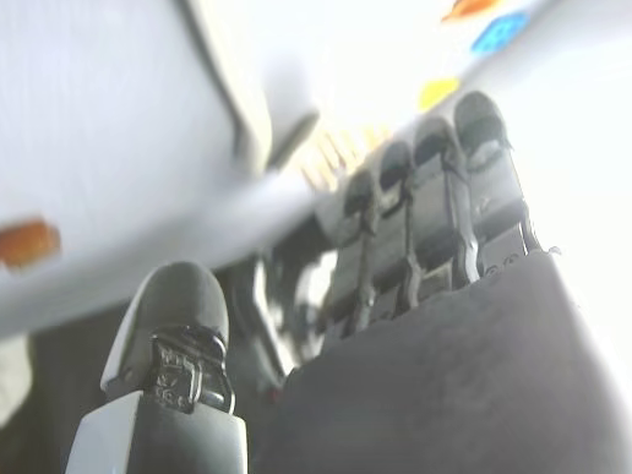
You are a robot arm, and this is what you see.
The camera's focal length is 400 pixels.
Question: what depth is pixel (58,425) at
Measure in cm. Just the number.
Answer: 80.3

Question: what depth is pixel (497,66) at
Measure in cm. Just the number.
Answer: 43.2

Question: what depth is pixel (38,423) at
Measure in cm. Just the number.
Answer: 80.9

Question: what depth is pixel (118,254) at
Measure in cm. Just the number.
Answer: 50.8

Question: what depth is pixel (118,112) at
Measure in cm. Just the number.
Answer: 25.1

Question: what depth is pixel (75,260) at
Measure in cm. Just the number.
Answer: 46.1

Question: If I drew a straight line from pixel (595,25) to pixel (497,66), how long would it be in cm? Just the number.
Answer: 9.9

